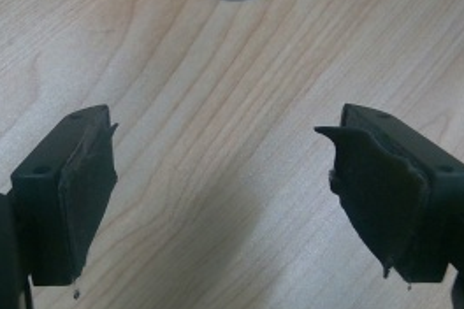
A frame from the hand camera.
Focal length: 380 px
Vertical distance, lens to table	137 millimeters
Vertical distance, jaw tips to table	35 millimeters
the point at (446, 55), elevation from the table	0 millimeters
